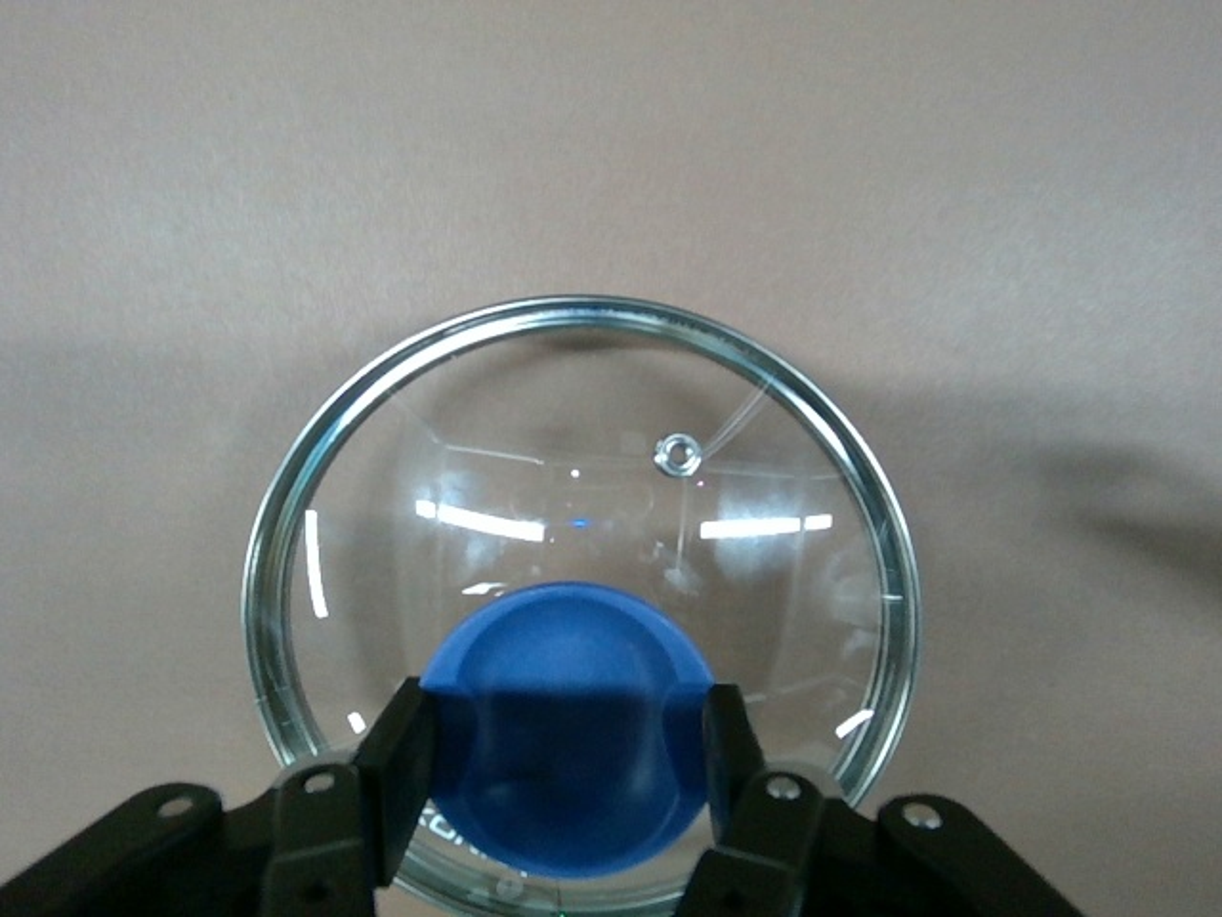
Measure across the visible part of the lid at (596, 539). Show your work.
Actual span ≈ 17.3 cm
Edges: (258, 517), (913, 561)
Span in pixels = √((913 - 258)² + (561 - 517)²) = 656 px
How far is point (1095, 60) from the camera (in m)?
0.211
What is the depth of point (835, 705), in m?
0.231
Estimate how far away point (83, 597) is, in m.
0.230
